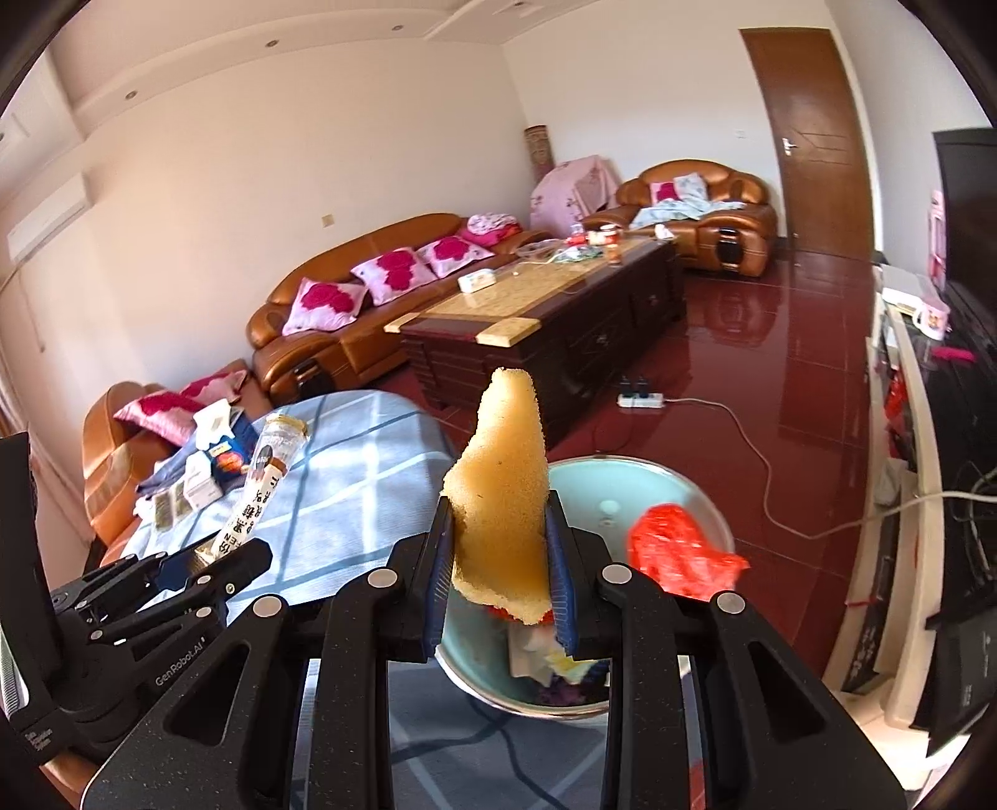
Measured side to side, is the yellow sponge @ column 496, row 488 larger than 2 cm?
yes

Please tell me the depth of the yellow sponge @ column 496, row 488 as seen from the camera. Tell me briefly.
Looks like 11.6 cm.

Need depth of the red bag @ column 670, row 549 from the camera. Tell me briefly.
22.1 cm or so.

